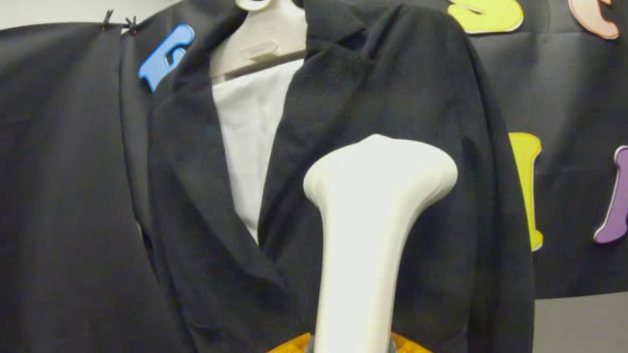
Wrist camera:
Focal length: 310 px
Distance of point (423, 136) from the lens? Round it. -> It's roughly 23cm from the lens.
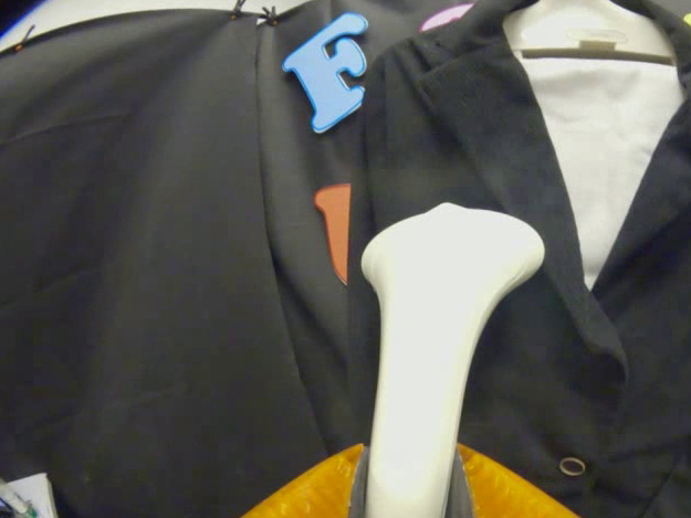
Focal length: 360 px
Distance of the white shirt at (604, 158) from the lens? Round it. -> It's roughly 17cm from the lens.
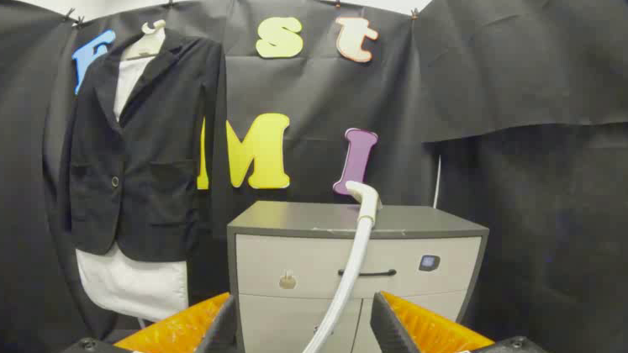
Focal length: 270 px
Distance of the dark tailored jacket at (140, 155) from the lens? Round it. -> It's roughly 50cm from the lens.
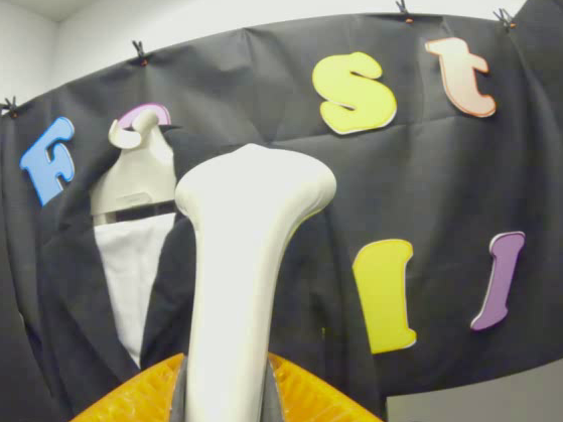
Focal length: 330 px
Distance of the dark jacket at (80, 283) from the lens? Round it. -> It's roughly 31cm from the lens.
